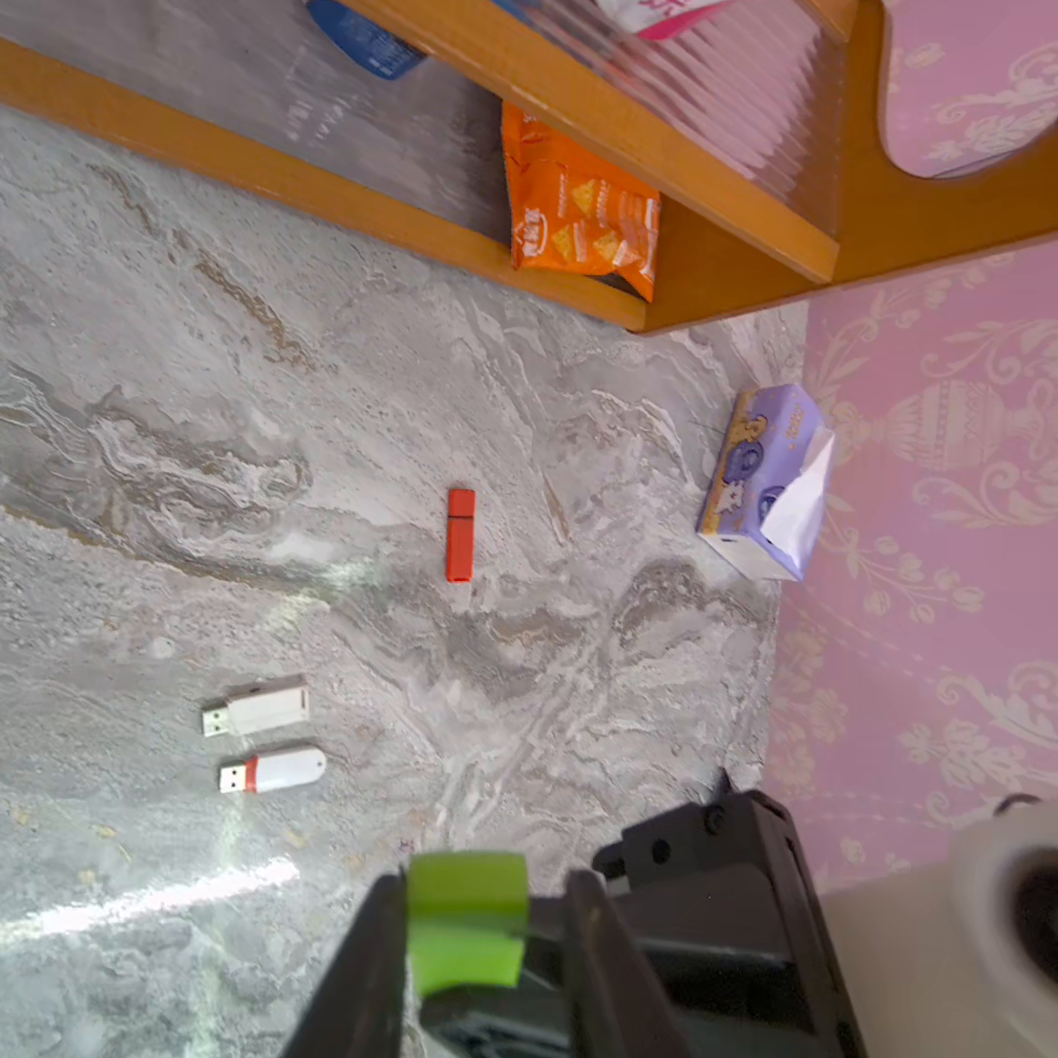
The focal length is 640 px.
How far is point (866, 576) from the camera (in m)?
0.643
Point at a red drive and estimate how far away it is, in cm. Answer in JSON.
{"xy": [460, 511], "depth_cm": 39.7}
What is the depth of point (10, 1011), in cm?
27.8
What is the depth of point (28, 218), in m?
0.266
